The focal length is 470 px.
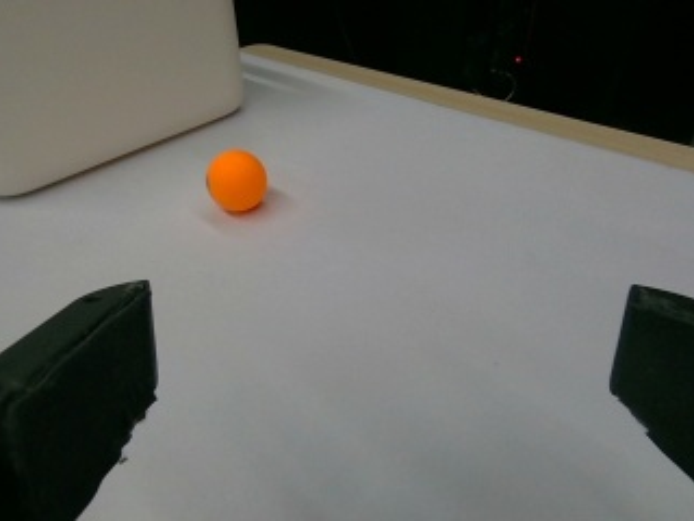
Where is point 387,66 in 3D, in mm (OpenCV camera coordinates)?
(124, -604, 1467)

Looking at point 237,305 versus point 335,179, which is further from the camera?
point 335,179

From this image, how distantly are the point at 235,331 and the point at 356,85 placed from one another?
1.126 feet

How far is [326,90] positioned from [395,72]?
107.5 centimetres

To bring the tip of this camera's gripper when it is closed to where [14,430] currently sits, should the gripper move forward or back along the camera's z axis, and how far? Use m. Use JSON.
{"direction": "back", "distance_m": 0.064}

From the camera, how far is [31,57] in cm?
30.8

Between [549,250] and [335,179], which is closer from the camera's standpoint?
[549,250]

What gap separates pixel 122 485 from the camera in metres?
0.176

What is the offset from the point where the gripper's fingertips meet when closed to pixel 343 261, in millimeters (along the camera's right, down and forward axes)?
(-8, -6, 159)

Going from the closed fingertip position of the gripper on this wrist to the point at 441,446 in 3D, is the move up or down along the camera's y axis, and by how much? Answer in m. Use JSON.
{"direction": "down", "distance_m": 0.065}

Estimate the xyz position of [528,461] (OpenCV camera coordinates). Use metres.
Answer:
(0.067, 0.074, 0.175)

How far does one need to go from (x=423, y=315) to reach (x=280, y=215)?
4.95 inches

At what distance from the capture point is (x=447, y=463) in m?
0.176

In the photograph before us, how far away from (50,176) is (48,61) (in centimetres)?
8.3

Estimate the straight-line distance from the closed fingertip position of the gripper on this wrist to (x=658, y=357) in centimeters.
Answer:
5.7

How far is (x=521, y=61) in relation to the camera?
1557mm

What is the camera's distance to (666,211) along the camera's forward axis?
29.1cm

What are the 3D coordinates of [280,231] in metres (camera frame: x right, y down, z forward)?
(-0.042, -0.019, 0.298)

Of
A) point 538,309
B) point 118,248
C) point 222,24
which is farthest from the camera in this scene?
point 222,24

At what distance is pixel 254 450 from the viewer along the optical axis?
0.604 feet

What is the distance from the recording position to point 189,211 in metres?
0.323

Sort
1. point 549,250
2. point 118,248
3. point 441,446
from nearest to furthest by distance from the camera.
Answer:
point 441,446 < point 549,250 < point 118,248

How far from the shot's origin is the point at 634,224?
28.2 centimetres

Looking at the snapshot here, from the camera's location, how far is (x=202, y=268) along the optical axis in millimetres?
274

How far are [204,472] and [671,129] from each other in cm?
152.3

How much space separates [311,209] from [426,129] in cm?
14.8

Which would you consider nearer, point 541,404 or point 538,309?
point 541,404
